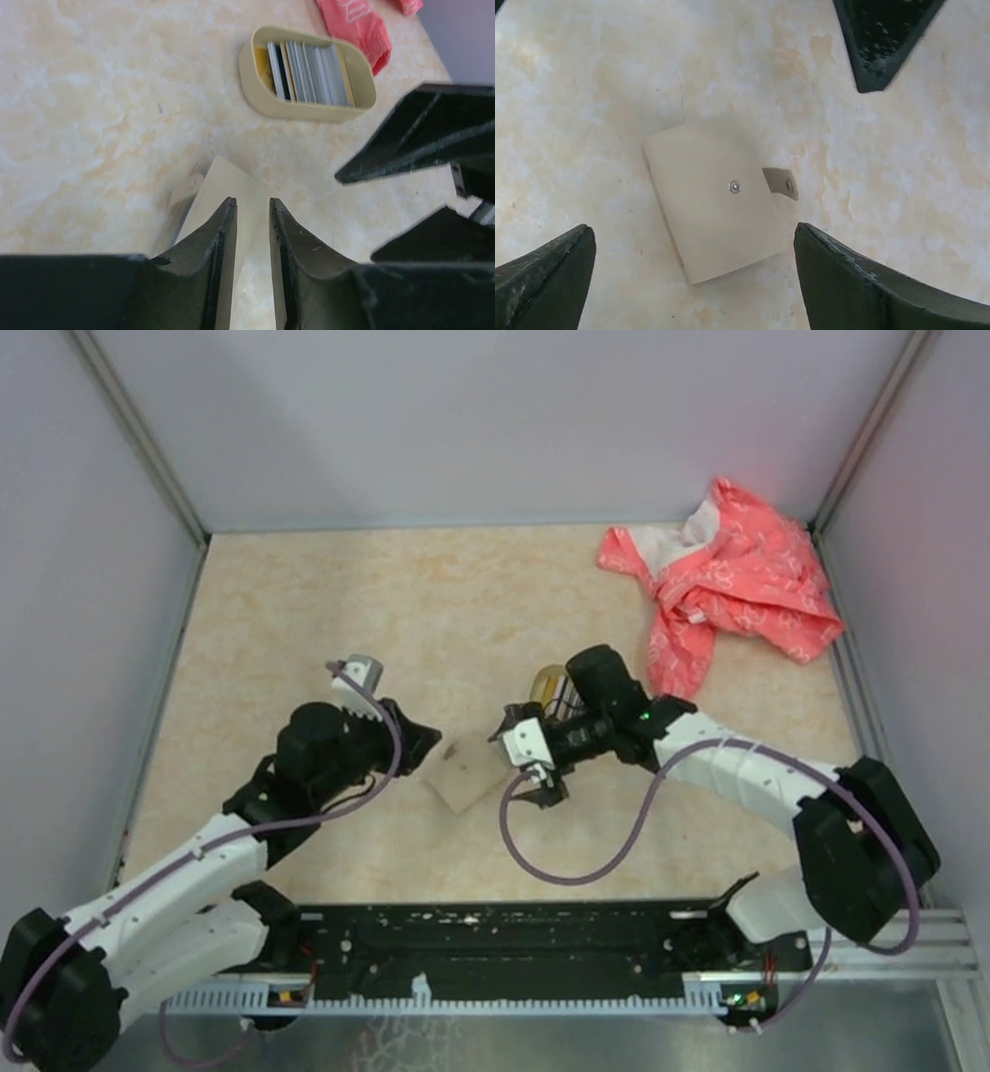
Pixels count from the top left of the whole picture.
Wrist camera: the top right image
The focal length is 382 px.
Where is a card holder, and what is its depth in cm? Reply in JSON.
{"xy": [718, 199], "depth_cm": 27.8}
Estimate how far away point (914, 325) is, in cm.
7.0
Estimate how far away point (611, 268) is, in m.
0.25
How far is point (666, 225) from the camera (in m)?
0.27
